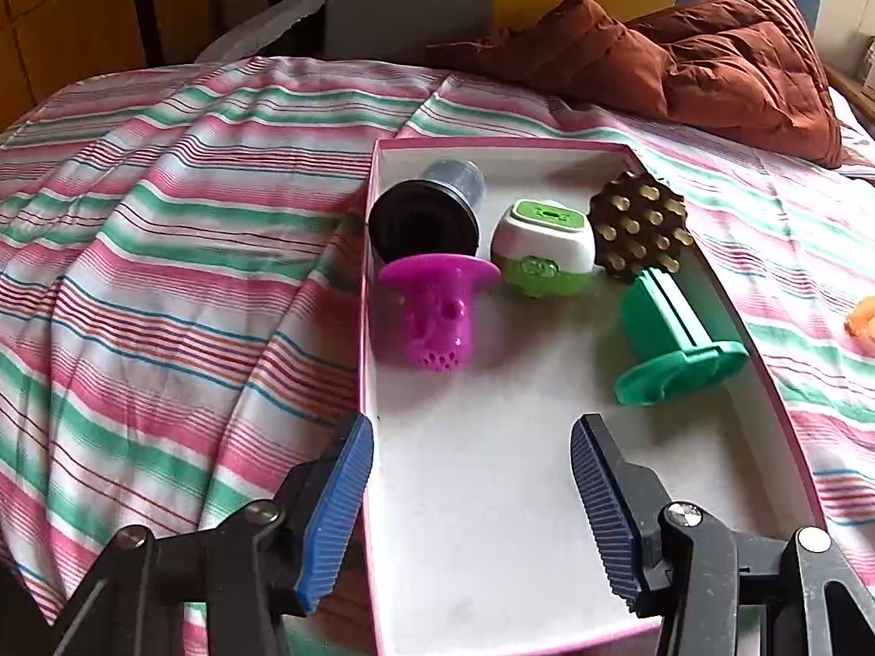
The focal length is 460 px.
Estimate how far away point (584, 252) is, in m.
0.218
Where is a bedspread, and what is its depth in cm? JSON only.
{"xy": [136, 394], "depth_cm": 19.7}
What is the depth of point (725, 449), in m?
0.197
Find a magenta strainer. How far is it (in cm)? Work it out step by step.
Location: (437, 286)
Endpoints: (410, 358), (447, 253)
Size in the image = sqrt((447 - 410)^2 + (358 - 253)^2) = 111 px
Physical size: about 4.9 cm
Distance = focal length * physical size / size in the image = 460 * 4.9 / 111 = 20.3 cm
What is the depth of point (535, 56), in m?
0.407
